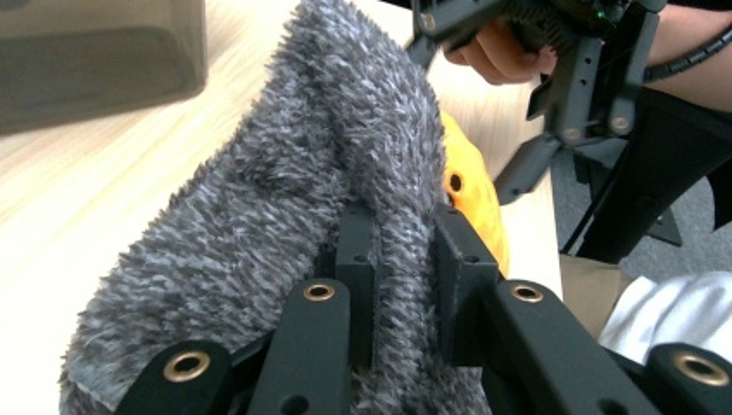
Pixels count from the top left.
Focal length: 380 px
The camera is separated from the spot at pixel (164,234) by 0.092m.
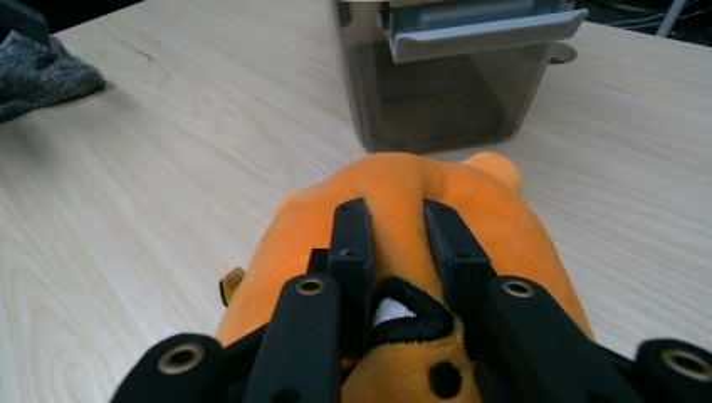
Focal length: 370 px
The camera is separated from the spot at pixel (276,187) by 0.267m.
